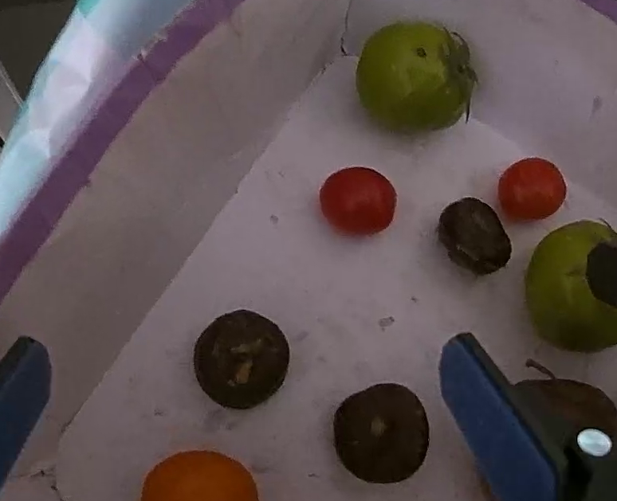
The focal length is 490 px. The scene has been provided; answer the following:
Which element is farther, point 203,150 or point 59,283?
point 203,150

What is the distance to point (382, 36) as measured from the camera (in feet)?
0.75

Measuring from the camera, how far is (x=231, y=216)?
0.24 metres

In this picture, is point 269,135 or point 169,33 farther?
point 269,135

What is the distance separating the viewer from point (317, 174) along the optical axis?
0.26 metres

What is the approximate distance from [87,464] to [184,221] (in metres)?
0.12

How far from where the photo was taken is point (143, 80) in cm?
13.9

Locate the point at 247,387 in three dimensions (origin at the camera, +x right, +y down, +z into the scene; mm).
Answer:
(-24, 57, 197)

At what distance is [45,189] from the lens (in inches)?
4.70

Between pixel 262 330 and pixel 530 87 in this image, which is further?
pixel 530 87

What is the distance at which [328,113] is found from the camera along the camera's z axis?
0.27 meters

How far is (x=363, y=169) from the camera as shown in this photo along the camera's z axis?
0.24m

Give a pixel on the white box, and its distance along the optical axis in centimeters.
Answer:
(170, 161), 17.4 centimeters

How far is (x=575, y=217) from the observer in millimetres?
268

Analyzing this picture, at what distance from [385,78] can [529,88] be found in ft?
0.29

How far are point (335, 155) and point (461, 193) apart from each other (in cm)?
7.4

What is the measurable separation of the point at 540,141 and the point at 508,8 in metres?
0.09

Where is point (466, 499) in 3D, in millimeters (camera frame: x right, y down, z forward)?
(79, 121, 208)
